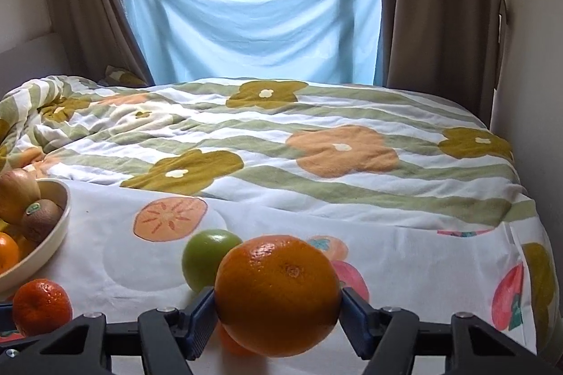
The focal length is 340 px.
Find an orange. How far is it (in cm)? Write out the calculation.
Location: (277, 289)
Opposite edges: (215, 296), (340, 296)
Apparent size = 340 - 215 = 125 px
Physical size ≈ 4.7 cm
Depth = focal length × physical size / apparent size = 340 × 4.7 / 125 = 12.8 cm
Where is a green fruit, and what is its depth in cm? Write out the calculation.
Location: (207, 248)
Opposite edges: (187, 283), (223, 230)
Apparent size = √((223 - 187)² + (283 - 230)²) = 64 px
Physical size ≈ 5.1 cm
Depth = focal length × physical size / apparent size = 340 × 5.1 / 64 = 27.1 cm
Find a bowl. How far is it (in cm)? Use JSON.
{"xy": [54, 189], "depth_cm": 36.3}
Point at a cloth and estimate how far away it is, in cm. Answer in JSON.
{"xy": [302, 17], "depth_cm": 133.1}
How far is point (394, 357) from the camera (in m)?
0.069
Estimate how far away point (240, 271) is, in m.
0.122
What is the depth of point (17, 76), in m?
1.129
